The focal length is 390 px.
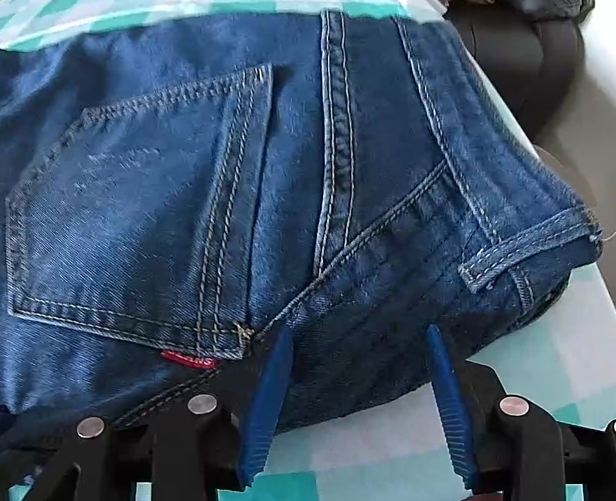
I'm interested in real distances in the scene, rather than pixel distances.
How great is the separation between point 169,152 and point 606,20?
3.235 ft

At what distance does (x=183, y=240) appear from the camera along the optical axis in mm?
149

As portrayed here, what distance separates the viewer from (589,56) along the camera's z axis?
66.9cm

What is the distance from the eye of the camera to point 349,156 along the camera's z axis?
0.162 m

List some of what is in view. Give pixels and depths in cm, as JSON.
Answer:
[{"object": "dark armchair", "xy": [521, 34], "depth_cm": 63.7}, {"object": "back pocket", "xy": [140, 211], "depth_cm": 15.5}]

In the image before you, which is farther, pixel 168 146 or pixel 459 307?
pixel 168 146

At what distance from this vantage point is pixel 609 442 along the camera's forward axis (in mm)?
55

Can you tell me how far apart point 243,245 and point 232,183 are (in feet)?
0.095

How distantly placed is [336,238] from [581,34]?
3.250ft

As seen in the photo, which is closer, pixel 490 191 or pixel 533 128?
pixel 490 191

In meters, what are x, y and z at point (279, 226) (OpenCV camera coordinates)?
(-0.011, -0.009, 0.151)

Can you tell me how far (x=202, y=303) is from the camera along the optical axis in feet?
0.458

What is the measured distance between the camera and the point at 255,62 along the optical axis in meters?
0.185

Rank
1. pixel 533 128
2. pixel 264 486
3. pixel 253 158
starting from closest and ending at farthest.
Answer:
pixel 264 486, pixel 253 158, pixel 533 128

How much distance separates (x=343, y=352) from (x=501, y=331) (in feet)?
0.209

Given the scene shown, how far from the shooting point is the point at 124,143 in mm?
172

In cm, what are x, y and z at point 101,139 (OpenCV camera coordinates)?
(-10.8, -5.5, 17.4)

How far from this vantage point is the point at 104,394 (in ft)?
0.399
